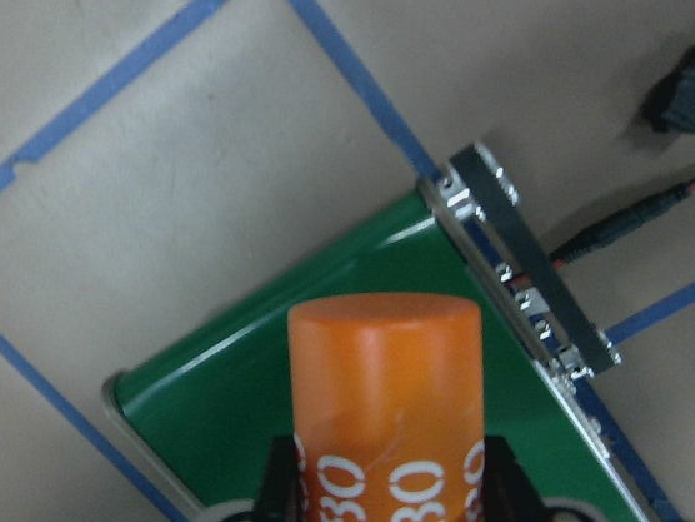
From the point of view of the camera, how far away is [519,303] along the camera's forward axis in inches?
8.46

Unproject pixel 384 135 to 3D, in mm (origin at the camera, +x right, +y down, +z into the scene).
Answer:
(16, -56, 259)

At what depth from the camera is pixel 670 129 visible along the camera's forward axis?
0.240 m

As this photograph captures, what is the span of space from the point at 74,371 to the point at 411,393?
0.817 ft

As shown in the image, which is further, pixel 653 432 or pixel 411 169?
pixel 653 432

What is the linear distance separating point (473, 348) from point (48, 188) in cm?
23.1

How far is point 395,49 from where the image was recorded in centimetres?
24.7

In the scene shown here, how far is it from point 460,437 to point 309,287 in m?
0.093

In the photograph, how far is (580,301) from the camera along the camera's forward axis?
11.03 inches

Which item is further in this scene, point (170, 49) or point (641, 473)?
point (641, 473)

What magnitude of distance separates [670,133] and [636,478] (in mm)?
183

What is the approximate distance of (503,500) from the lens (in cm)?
12.3

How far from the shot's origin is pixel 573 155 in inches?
10.13

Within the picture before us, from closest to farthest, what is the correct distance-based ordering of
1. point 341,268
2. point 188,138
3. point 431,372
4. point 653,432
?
point 431,372 < point 341,268 < point 188,138 < point 653,432

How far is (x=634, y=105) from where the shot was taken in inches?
9.78

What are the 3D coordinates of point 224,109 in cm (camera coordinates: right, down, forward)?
(-5.5, -6.8, 26.0)

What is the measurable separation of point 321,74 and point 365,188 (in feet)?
0.177

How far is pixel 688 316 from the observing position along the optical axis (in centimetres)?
28.0

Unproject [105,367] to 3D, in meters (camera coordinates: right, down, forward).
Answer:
(-0.130, 0.057, 0.311)

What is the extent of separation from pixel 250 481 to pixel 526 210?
17.0 cm

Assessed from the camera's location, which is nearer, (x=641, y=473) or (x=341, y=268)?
(x=341, y=268)

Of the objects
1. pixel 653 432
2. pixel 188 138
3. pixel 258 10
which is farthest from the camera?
pixel 653 432

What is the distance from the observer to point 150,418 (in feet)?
0.761
